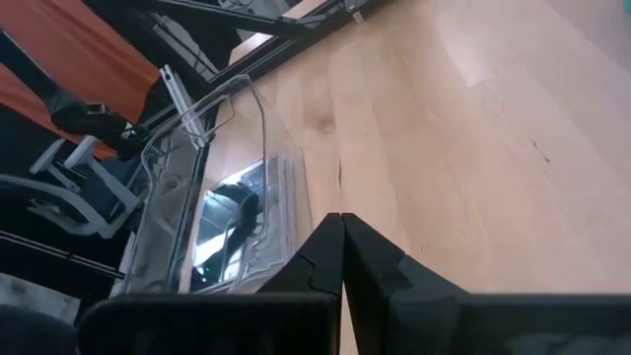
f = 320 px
The point at 364,35 sits 46 centimetres from the camera.
In this image, the depth of the point at 603,105 is roughly 23 centimetres.
As far as I can tell, the point at 105,192 is 174 centimetres from the camera.
The direct distance between the point at 603,105 and the point at 558,79 works out to 4 centimetres.
In the comparison between the point at 350,194 and the point at 62,236, the closer to the camera is the point at 350,194.
The point at 558,79 sits 26 centimetres from the camera.
The distance from the camera to the point at 404,22 is 42 centimetres.
